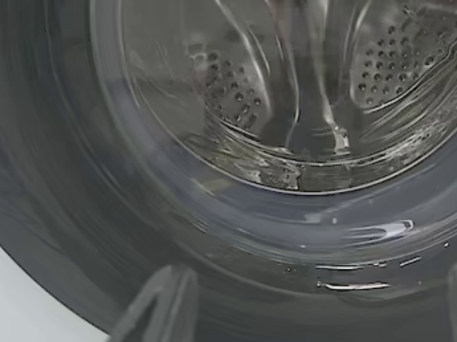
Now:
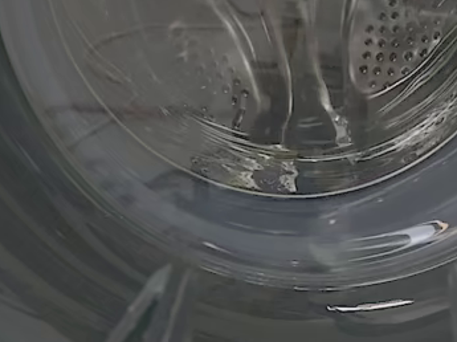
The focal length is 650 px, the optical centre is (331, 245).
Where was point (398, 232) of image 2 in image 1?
[377, 226]
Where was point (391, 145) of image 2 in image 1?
[383, 155]
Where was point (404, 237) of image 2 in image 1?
[382, 231]
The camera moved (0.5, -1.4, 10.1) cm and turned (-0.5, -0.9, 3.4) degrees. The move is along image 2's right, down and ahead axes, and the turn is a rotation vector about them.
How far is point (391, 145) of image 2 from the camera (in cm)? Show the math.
Match in image 1: (383, 155)
Lens distortion: small
Corrected for the turn = (383, 155) rotated by (0.5, 0.9, -3.4) degrees = (388, 146)
Shift in x = 388 - 391 = -3 px, too small to triangulate
Depth by eye ≈ 39.3 cm
